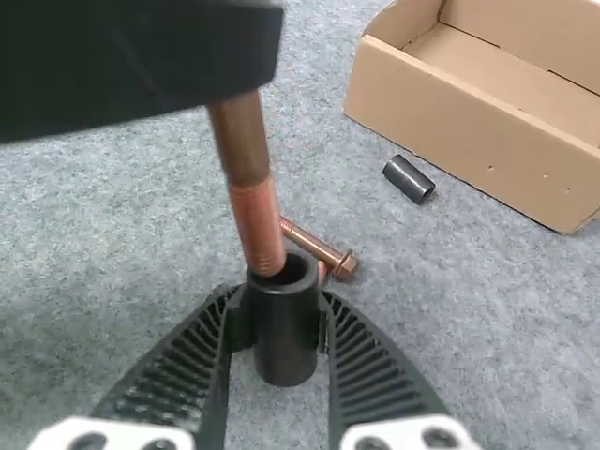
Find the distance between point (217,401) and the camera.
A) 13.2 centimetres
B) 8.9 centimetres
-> B) 8.9 centimetres
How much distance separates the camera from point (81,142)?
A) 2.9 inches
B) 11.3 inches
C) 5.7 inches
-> B) 11.3 inches
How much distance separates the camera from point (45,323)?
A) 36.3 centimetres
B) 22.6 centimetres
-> B) 22.6 centimetres
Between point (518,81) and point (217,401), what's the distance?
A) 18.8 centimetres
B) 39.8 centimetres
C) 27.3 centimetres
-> B) 39.8 centimetres
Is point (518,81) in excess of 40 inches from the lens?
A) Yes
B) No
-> B) No
